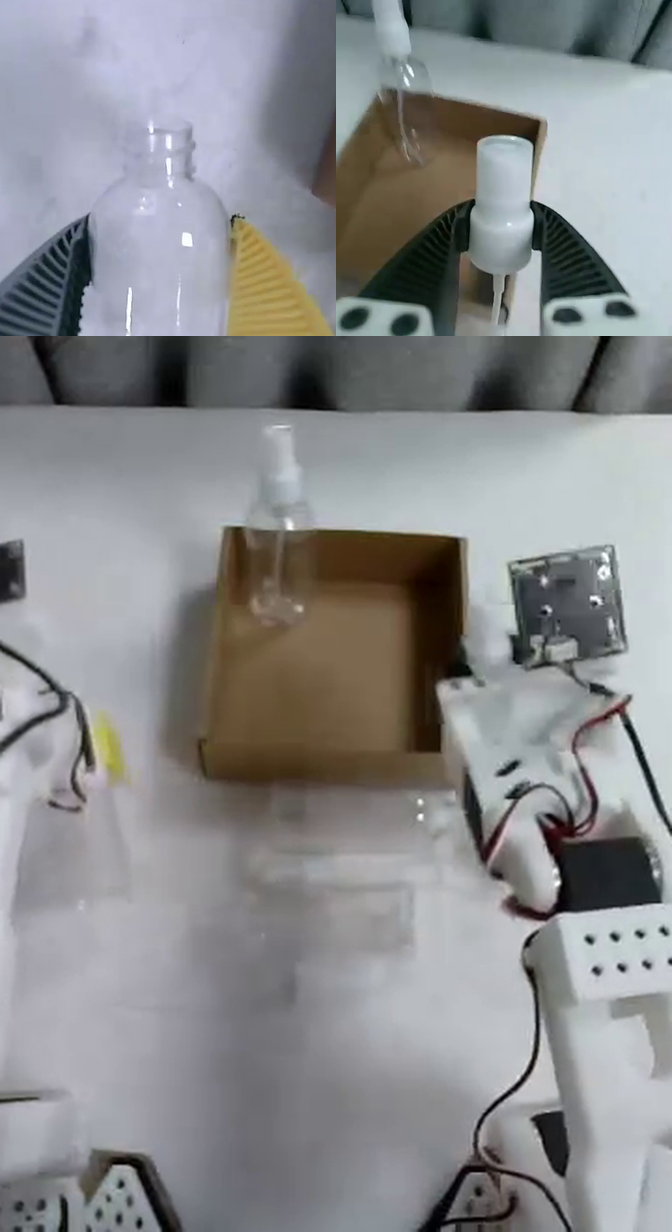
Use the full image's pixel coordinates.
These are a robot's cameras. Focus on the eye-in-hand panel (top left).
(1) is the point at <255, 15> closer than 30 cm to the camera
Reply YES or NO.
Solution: YES
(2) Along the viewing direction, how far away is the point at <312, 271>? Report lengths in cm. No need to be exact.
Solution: 18 cm
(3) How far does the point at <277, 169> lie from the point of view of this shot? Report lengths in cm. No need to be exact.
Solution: 17 cm
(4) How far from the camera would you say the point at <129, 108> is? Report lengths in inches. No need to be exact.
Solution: 6 in
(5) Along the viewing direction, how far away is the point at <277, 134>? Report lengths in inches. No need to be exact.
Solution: 7 in
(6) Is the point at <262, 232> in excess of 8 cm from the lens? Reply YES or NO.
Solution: YES
